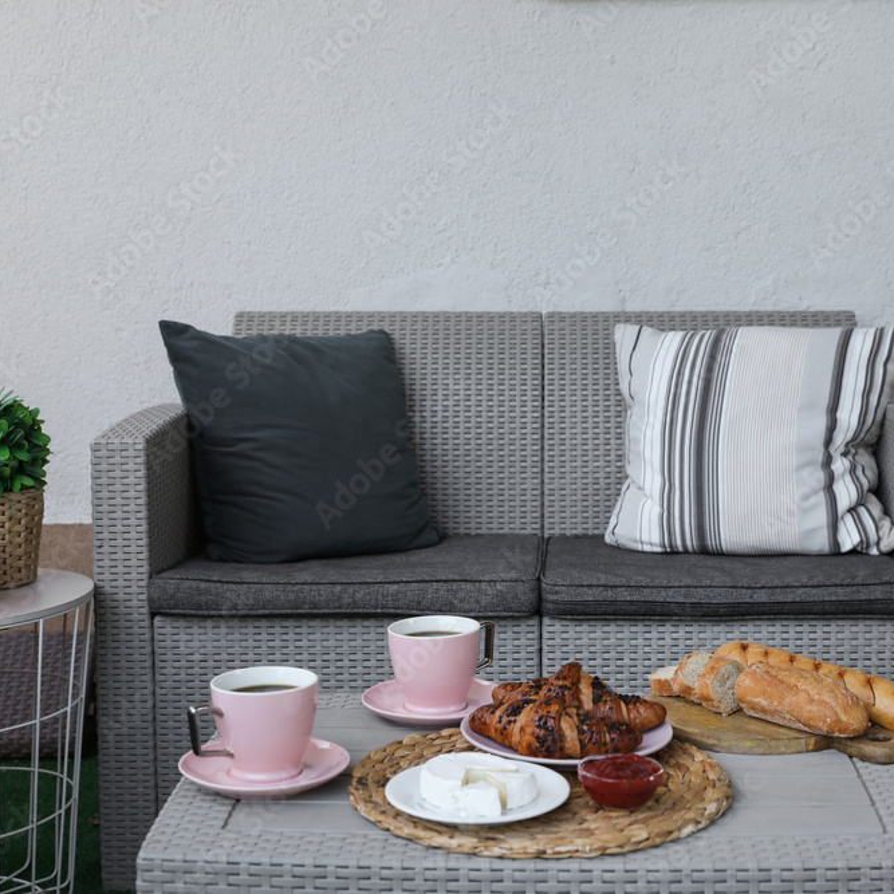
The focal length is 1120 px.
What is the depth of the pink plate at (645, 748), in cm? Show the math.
Endpoints: (462, 734), (671, 740)
Actual span ≈ 21.5 cm
Span in pixels = sqrt((671 - 462)^2 + (740 - 734)^2) = 209 px
Depth = focal length * actual span / span in pixels = 1120 * 21.5 / 209 = 115.2 cm
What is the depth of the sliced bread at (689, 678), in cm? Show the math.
Endpoints: (698, 650), (680, 696)
Actual span ≈ 5.9 cm
Span in pixels = sqrt((698 - 680)^2 + (696 - 650)^2) = 49 px
Depth = focal length * actual span / span in pixels = 1120 * 5.9 / 49 = 134.9 cm
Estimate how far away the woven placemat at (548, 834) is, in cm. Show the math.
Endpoints: (349, 787), (729, 806)
Actual span ≈ 34.2 cm
Span in pixels = sqrt((729 - 349)^2 + (806 - 787)^2) = 380 px
Depth = focal length * actual span / span in pixels = 1120 * 34.2 / 380 = 100.8 cm
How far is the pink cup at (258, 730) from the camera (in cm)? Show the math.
Endpoints: (264, 665), (263, 782)
Actual span ≈ 11.3 cm
Span in pixels = sqrt((264 - 263)^2 + (782 - 665)^2) = 117 px
Depth = focal length * actual span / span in pixels = 1120 * 11.3 / 117 = 108.2 cm
